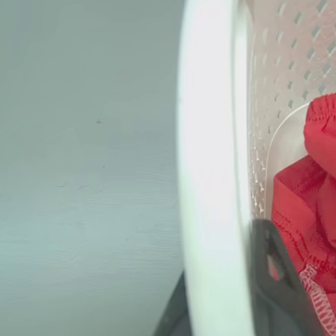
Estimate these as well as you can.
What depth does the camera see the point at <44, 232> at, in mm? around 361 millimeters
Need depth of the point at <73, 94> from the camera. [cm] around 39.6 centimeters
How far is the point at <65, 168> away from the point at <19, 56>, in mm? around 120 millimeters
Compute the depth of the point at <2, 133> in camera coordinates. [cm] around 38.7 centimeters
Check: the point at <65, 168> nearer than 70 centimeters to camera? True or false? true
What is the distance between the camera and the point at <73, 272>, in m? around 0.349 meters
